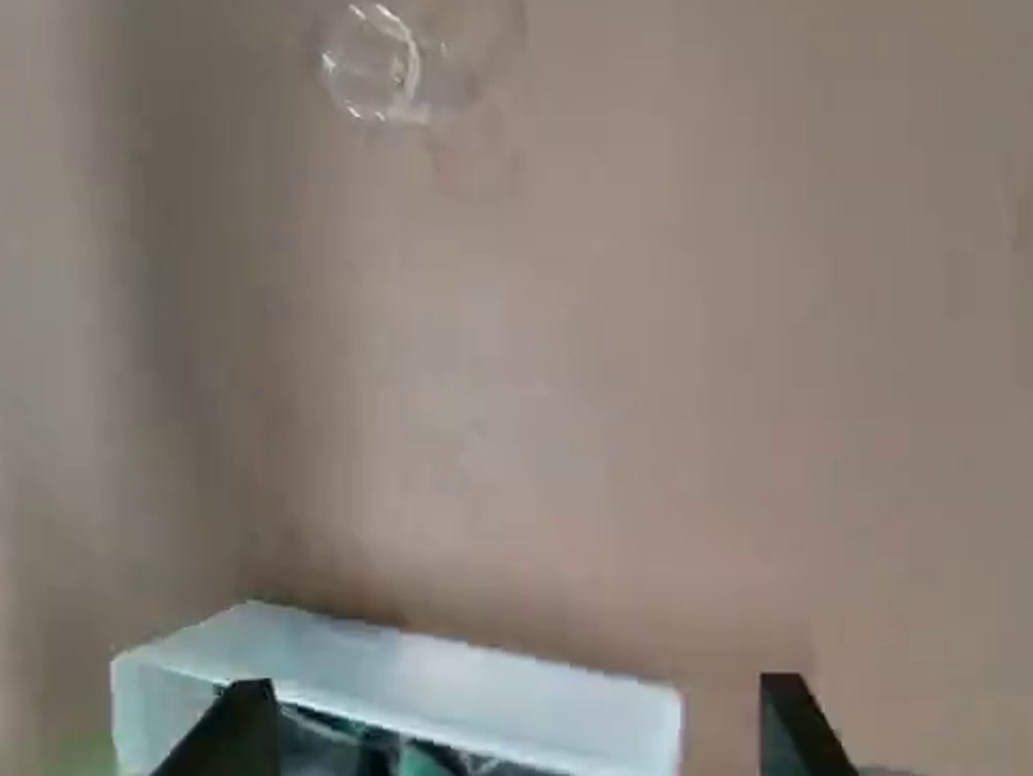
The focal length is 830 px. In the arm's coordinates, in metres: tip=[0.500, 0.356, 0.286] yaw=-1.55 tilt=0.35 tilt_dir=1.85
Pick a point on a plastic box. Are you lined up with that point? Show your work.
Plastic box: at (600, 730)
Spot straight below the gripper: (746, 390)
Offset right in the picture: about -0.060 m
Offset up in the picture: about -0.172 m
Picture right, in the arm's axes = (cos(yaw), sin(yaw)) = (cos(-1.55), sin(-1.55)) = (0.021, -1.000)
Picture up, in the arm's axes = (-sin(yaw), cos(yaw)) = (1.000, 0.021)
Move = offset right * picture right + offset up * picture up = -0.060 * (0.021, -1.000) + (-0.172) * (1.000, 0.021) = (-0.173, 0.056) m
Target = tip + move = (0.500, 0.356) + (-0.173, 0.056) = (0.327, 0.412) m
Distance to move = sqrt((-0.173)^2 + 0.056^2) = 0.182 m
Lined up (within 0.02 m)? 0.182 >= 0.02, so no
